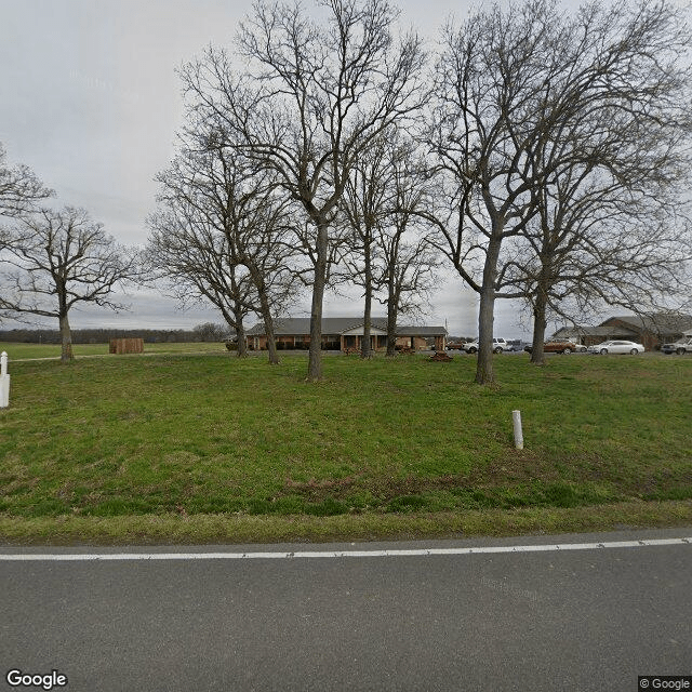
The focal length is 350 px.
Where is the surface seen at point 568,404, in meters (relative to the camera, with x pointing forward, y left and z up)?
(9.76, -6.17, -1.64)

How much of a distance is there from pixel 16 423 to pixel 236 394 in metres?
5.24

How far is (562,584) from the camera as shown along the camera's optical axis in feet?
10.2

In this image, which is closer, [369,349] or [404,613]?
[404,613]

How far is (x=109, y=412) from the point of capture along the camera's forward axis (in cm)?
924

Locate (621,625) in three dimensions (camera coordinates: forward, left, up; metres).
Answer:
(2.63, -2.06, -2.10)

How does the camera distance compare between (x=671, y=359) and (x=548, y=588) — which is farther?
(x=671, y=359)

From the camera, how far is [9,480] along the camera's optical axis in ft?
18.2

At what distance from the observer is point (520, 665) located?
229 centimetres

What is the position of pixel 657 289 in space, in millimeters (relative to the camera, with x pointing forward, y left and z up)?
(9633, -8557, 1557)

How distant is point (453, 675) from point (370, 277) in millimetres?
21860

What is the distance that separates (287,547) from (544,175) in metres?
12.0

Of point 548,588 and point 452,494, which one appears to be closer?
point 548,588

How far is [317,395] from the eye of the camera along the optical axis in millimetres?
10969

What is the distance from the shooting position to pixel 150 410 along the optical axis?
9.39 meters

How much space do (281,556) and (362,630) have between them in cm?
128

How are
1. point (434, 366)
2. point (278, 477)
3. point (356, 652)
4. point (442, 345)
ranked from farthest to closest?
point (442, 345)
point (434, 366)
point (278, 477)
point (356, 652)

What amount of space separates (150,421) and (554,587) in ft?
27.5

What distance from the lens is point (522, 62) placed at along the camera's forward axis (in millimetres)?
10312

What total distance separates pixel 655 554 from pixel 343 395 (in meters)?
8.06

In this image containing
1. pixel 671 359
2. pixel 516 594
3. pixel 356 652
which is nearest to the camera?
pixel 356 652

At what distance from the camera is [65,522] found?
4324 millimetres

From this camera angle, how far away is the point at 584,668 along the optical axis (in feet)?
7.48
